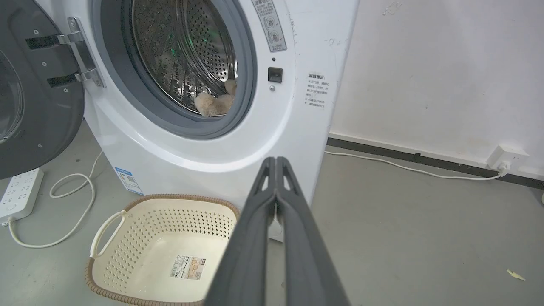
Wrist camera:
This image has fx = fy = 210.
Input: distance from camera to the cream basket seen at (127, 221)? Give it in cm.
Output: 52.7 centimetres.
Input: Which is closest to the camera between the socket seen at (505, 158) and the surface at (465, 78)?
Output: The surface at (465, 78).
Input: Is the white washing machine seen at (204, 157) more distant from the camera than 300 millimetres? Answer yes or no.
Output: Yes.
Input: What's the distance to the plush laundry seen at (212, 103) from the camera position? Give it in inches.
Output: 20.8 inches.
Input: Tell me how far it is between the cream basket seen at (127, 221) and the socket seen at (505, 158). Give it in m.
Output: 1.347 metres.
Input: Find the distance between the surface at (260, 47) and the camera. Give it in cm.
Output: 32.5 centimetres.
